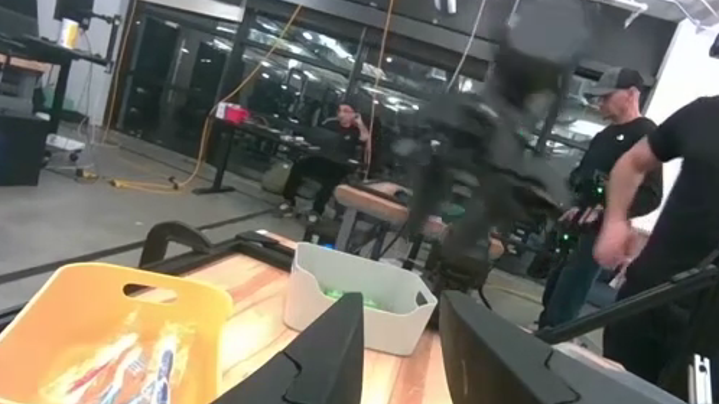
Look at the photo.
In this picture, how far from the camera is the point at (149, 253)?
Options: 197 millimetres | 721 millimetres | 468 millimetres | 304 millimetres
721 millimetres
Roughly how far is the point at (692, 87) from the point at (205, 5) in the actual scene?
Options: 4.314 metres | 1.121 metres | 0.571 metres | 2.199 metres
4.314 metres
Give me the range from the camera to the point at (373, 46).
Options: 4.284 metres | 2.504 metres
4.284 metres
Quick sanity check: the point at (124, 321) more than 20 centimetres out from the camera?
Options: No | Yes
Yes
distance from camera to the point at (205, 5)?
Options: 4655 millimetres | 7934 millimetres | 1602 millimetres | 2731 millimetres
4655 millimetres
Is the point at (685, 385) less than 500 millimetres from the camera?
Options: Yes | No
No
